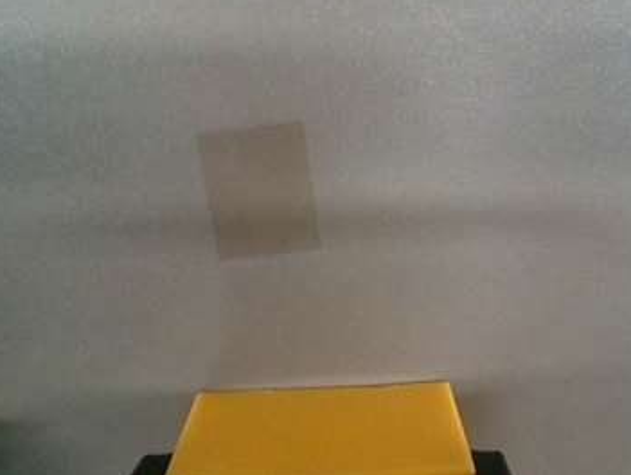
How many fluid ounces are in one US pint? 16 US fluid ounces
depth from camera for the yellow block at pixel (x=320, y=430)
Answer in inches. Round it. The depth is 6 inches.
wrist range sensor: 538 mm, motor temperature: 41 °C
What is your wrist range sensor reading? Your wrist range sensor reads 538 mm.
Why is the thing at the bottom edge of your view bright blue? It isn't blue; the thing at the bottom edge is yellow.
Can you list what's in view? yellow block-like object, brownish four-sided patch, grey surface, black parts
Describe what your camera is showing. A plain grey surface with a faint brownish four-sided patch on it, and a yellow block-like object at the bottom edge with black parts on either side.
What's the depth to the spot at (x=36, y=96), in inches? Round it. 6 inches or so.
